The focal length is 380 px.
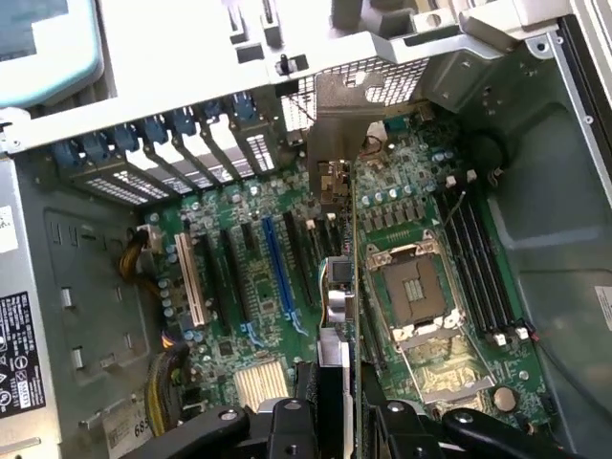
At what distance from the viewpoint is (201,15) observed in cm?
40.9

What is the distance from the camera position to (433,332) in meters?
0.34

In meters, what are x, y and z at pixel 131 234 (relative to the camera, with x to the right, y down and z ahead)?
(-0.162, 0.001, 0.349)

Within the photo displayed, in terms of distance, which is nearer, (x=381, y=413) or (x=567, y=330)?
(x=381, y=413)

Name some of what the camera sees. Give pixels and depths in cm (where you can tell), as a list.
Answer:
- gpu (338, 286)
- CPU socket (411, 286): 35.0 cm
- green motherboard (249, 277): 35.6 cm

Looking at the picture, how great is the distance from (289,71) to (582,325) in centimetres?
27.0

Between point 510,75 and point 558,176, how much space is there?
0.07m

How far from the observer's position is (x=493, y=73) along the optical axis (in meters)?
0.26

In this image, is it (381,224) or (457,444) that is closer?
(457,444)

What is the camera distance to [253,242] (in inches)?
13.87

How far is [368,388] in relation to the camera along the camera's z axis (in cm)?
11.0

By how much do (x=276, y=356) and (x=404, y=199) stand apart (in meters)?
0.19

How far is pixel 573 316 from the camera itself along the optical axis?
27.8 cm

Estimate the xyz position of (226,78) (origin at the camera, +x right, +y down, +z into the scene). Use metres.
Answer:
(-0.046, -0.091, 0.219)

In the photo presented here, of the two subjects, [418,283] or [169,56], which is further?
[169,56]

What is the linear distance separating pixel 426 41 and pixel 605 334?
0.23 m

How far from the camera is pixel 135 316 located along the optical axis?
1.035 feet

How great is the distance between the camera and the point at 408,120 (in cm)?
36.6
